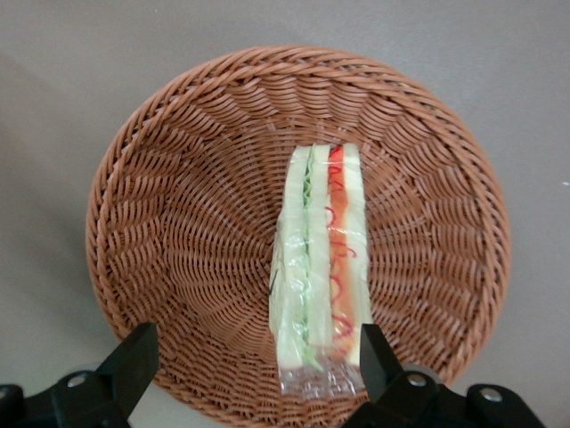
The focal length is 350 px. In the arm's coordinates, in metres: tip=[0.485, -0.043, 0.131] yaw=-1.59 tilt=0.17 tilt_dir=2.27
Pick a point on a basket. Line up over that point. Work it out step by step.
Basket: pixel (184, 201)
Where the gripper would land: (274, 290)
Offset right in the image ≈ -0.086 m
Offset up in the image ≈ 0.034 m
Image right, in the arm's axes = (cos(yaw), sin(yaw)) = (cos(-1.59), sin(-1.59)) = (-0.019, -1.000)
Image up, in the arm's axes = (-sin(yaw), cos(yaw)) = (1.000, -0.019)
Move = offset right × image right + offset up × image up = -0.086 × (-0.019, -1.000) + 0.034 × (1.000, -0.019) = (0.036, 0.085) m
Target = tip + move = (0.485, -0.043) + (0.036, 0.085) = (0.521, 0.042) m
Distance to move = √(0.036² + 0.085²) = 0.092 m
Lined up before the move (within 0.02 m)? 0.092 ≥ 0.02, so no
